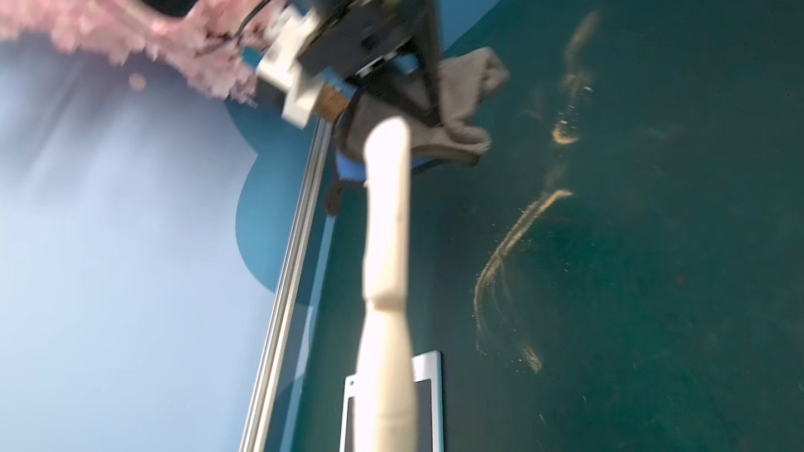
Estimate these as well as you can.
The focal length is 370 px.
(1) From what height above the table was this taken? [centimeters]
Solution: 30.5 cm
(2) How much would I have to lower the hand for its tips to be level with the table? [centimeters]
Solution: 23.9 cm
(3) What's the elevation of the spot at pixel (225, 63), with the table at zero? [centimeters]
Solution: 28.1 cm
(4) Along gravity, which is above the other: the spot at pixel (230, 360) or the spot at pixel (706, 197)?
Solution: The spot at pixel (230, 360)
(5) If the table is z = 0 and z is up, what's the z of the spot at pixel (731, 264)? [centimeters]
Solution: 0.0 cm
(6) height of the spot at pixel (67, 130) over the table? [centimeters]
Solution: 42.2 cm
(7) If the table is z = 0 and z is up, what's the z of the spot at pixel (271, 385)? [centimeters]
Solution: 6.4 cm
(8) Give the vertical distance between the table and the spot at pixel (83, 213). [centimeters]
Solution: 36.8 cm
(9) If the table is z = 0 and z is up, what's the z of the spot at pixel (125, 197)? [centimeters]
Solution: 33.2 cm
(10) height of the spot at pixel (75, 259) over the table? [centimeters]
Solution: 35.6 cm
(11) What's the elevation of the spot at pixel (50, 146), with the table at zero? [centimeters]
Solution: 42.9 cm
